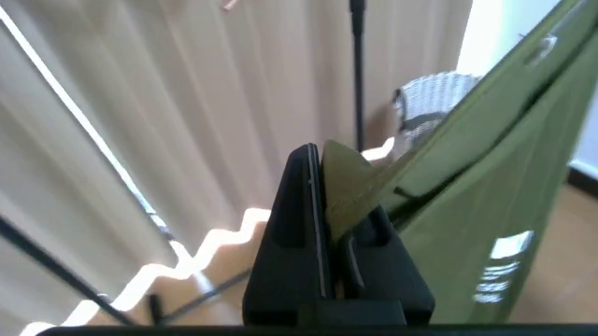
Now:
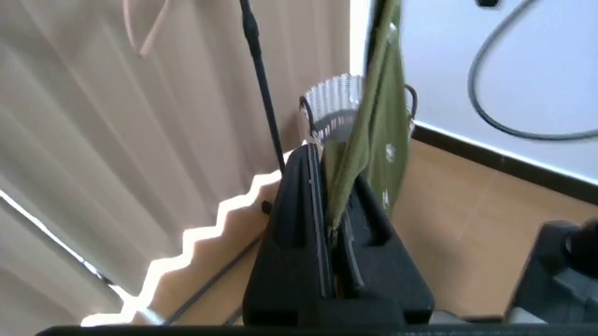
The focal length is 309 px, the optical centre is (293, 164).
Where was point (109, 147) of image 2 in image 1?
[193, 109]
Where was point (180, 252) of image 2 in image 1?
[239, 228]
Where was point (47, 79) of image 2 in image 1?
[148, 34]
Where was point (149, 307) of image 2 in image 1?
[202, 272]
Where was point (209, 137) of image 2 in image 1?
[290, 118]
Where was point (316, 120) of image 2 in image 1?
[408, 119]
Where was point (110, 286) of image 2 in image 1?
[169, 241]
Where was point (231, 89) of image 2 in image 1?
[322, 70]
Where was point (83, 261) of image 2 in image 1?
[151, 213]
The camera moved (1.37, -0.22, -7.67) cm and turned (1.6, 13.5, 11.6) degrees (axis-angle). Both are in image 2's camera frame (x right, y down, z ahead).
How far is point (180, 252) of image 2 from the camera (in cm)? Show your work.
Same point in image 1: (239, 228)
Lens distortion: small
Without the rotation = (239, 228) rotated by (-1.6, -13.5, -11.6) degrees = (176, 260)
Parallax in y = 260 − 252 = 8 px, too small to triangulate
Depth by eye ≈ 115.4 cm
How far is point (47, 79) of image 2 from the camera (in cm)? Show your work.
Same point in image 1: (148, 34)
Lens distortion: small
Without the rotation = (148, 34) rotated by (-1.6, -13.5, -11.6) degrees = (21, 68)
Parallax in x = 21 − 47 = -26 px
Pixels from centre = 21 − 293 = -272 px
Depth = (focal length × move right − pixels from centre × move ahead) / parallax = (309 × 1.37 − (-272) × (-7.67)) / (-26) = (423.33 − 2086.24) / (-26) = -1662.91 / (-26) = 64.0 cm
